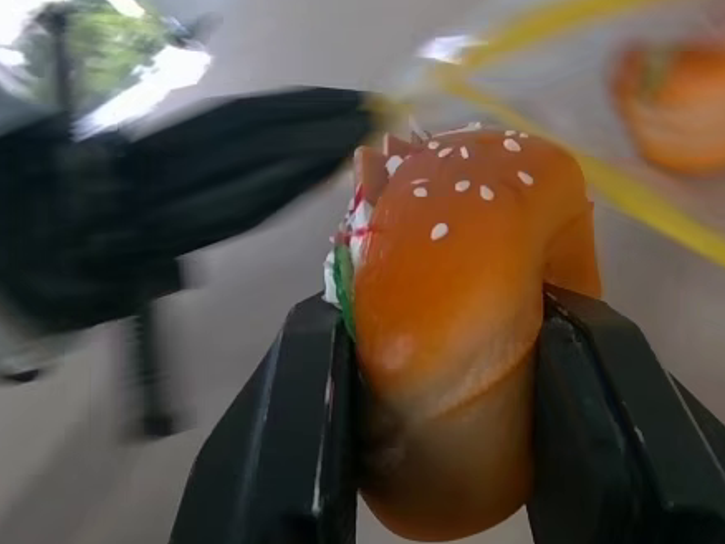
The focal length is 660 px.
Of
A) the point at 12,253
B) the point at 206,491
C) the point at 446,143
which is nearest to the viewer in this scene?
the point at 206,491

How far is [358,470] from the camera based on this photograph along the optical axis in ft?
0.250

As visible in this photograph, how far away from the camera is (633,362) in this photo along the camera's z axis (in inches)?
2.64

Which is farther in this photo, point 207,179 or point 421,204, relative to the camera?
point 207,179

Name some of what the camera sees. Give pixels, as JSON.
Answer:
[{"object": "lighter orange bun-shaped snack", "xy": [724, 95]}]

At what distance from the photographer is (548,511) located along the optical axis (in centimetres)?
7.2

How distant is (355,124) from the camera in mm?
179

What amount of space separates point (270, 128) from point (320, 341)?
0.389 feet

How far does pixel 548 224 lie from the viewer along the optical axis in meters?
0.082

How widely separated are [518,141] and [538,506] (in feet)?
0.154

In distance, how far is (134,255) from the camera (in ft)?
0.604

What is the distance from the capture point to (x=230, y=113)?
0.182 m

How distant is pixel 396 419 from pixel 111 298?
5.50 inches

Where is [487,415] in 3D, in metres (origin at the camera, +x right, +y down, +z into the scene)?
(0.013, 0.015, 0.071)

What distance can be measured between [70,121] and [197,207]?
0.136 feet

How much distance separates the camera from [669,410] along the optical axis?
0.063 m

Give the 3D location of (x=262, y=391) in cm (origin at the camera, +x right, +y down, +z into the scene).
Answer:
(-1.0, 1.2, 6.6)

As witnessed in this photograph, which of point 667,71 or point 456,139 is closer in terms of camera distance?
point 456,139
